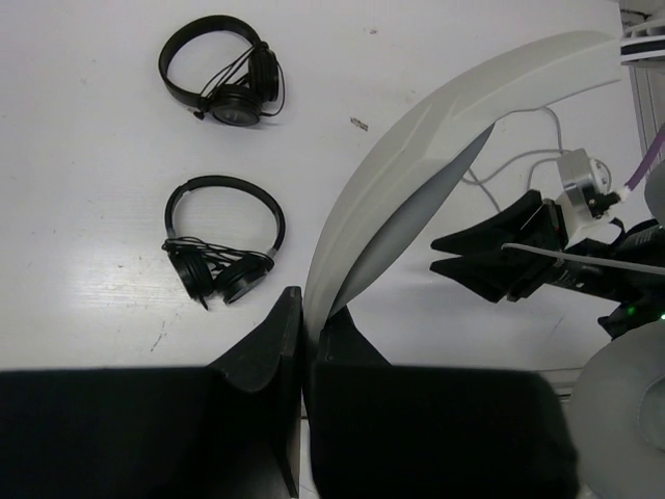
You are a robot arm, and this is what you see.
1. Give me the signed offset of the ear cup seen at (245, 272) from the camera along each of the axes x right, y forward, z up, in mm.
(-105, 496, -24)
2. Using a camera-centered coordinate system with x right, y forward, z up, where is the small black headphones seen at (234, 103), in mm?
(-129, 534, 197)
